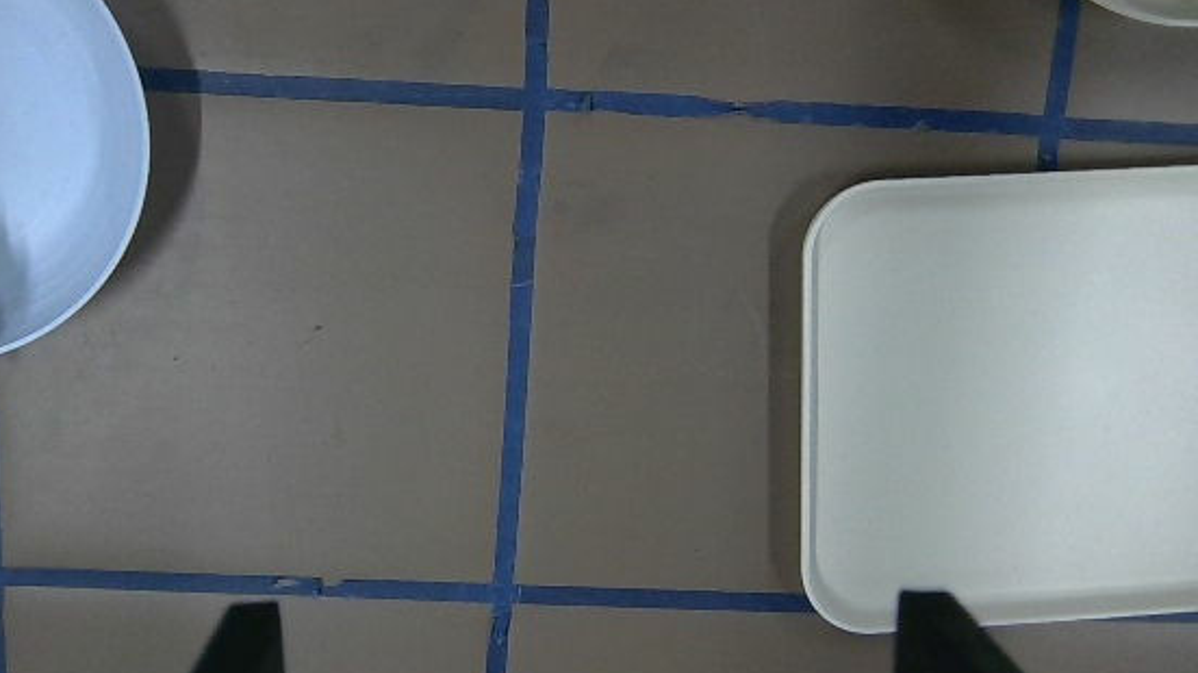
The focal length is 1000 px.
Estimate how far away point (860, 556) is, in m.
0.492
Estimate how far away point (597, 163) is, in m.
0.457
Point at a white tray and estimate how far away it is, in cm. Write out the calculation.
Pixel: (1003, 324)
Endpoints: (1000, 176), (1000, 621)
Size in the image = 621 − 176 = 445 px
Real size ≈ 22.3 cm
Distance = focal length × real size ÷ size in the image = 1000 × 22.3 ÷ 445 = 50.1 cm
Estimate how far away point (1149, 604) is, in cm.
50.1
